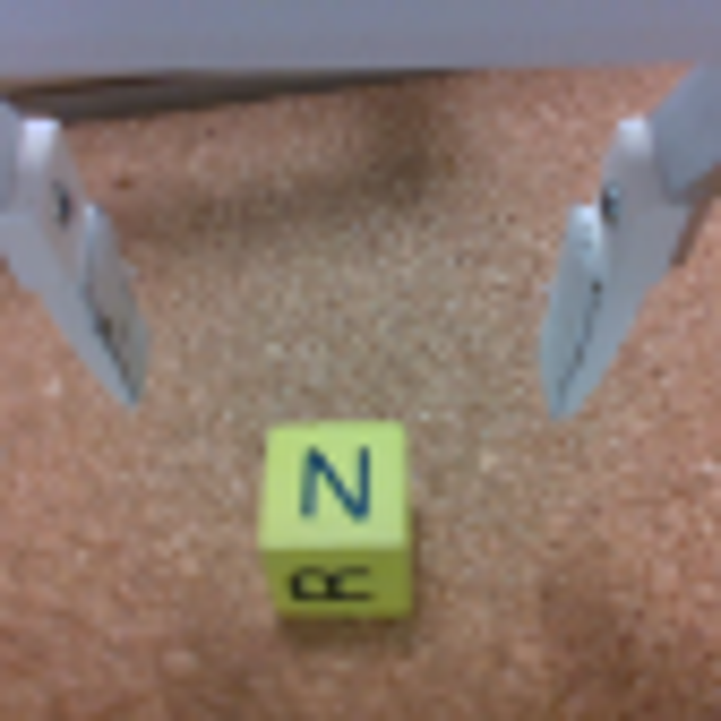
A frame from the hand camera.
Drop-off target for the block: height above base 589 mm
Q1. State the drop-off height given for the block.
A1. The drop-off height for the block is 589 mm above the base.

Q2. In this photo, does the yellow block at (x=339, y=519) lie less than 33cm from the point the shot was taken from?
A2. Yes

Q3. How far is the point at (x=579, y=536) from me, looking through this camera, in cm?
A3. 23.5cm

Q4. From this vantage point, how far off is the point at (x=253, y=476), in cm?
A4. 25.2cm

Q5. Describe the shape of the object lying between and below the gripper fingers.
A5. It is a cube.

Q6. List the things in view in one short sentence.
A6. A yellow-green lettered block, two grey gripper fingers and a speckled brown surface are in view.

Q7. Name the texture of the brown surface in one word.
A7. Speckled

